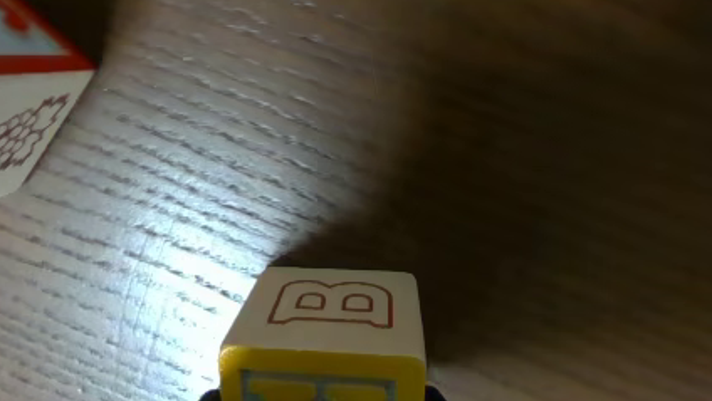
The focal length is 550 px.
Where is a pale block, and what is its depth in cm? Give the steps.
Pixel: (323, 351)
Edges: (222, 390), (421, 400)
Size in the image = √((421 - 222)² + (400 - 390)²) = 199 px
Actual size ≈ 2.9 cm
Distance = focal length × actual size / size in the image = 550 × 2.9 / 199 = 8.0 cm
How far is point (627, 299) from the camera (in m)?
0.099
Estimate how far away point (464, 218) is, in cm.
9.9
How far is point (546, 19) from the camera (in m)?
0.087
